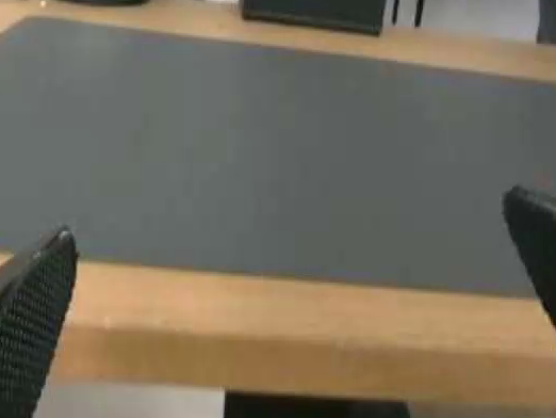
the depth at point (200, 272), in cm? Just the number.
21.8
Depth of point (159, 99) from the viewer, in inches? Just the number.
15.3
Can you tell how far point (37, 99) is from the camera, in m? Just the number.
0.352
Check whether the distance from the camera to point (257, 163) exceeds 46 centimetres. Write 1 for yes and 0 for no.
0
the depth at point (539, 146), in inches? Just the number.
16.5
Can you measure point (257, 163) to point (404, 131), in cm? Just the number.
14.1
